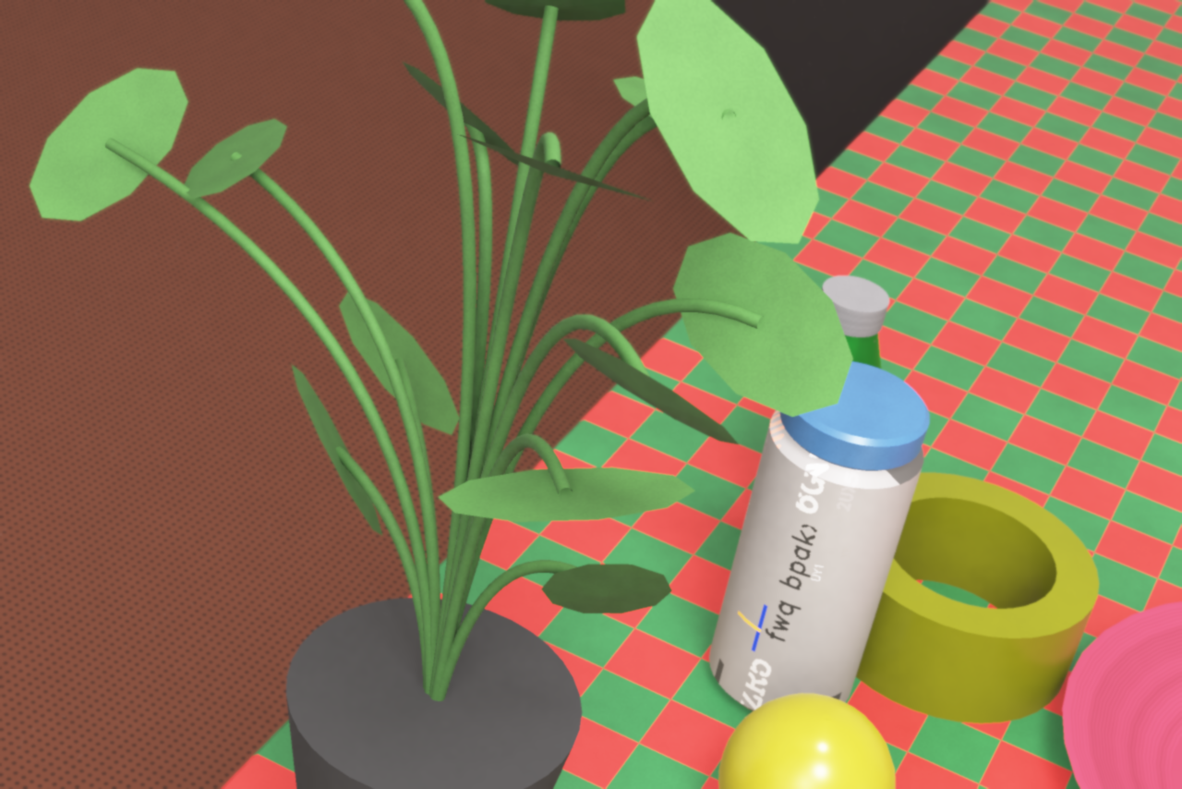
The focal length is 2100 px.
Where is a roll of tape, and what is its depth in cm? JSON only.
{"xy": [971, 643], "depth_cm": 86.7}
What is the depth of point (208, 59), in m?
2.944
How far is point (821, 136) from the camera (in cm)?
282.8
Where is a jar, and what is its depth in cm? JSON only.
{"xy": [819, 541], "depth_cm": 81.4}
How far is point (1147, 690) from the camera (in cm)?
91.1
